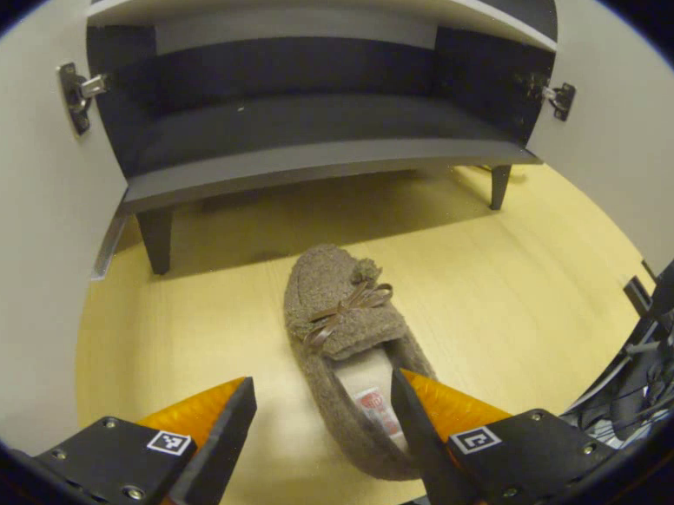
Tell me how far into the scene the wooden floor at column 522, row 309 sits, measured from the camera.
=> 249 millimeters
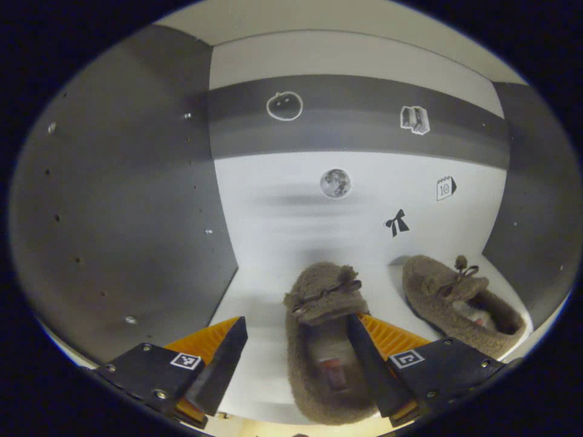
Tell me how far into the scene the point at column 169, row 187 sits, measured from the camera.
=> 146 millimeters
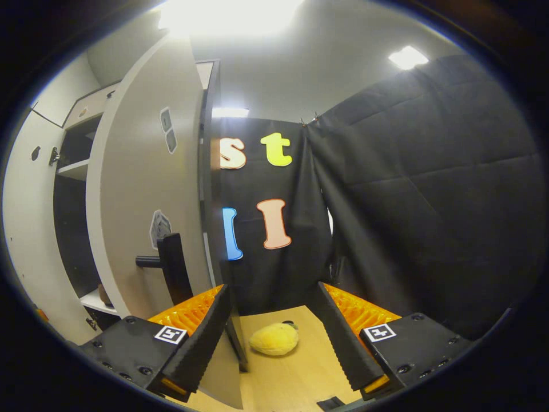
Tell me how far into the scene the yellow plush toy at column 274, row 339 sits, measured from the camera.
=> 448 millimeters
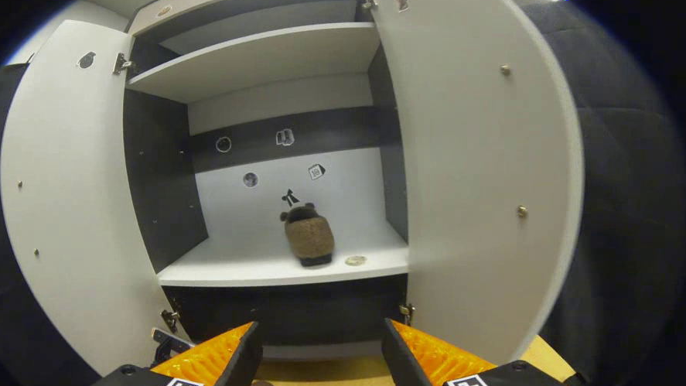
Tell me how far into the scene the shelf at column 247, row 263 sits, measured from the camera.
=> 412 millimeters
